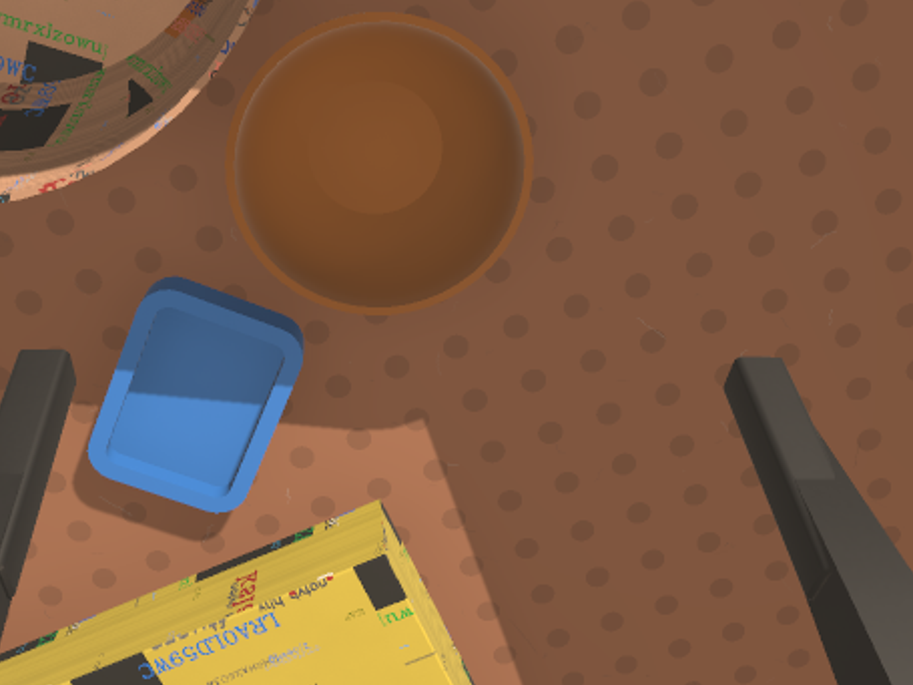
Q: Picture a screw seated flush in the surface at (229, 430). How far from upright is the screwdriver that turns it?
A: 0 degrees
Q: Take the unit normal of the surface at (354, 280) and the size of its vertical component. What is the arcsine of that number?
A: 24 degrees
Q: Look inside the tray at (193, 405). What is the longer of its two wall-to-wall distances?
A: 68 millimetres
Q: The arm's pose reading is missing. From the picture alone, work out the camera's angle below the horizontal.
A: 66 degrees
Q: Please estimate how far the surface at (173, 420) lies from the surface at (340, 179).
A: 113 millimetres
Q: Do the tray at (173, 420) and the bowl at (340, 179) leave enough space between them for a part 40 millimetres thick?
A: no
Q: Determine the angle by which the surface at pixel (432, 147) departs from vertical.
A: 88 degrees
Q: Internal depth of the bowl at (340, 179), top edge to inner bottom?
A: 36 millimetres
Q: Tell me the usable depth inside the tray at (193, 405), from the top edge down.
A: 8 millimetres
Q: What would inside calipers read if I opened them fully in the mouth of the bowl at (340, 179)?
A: 92 millimetres
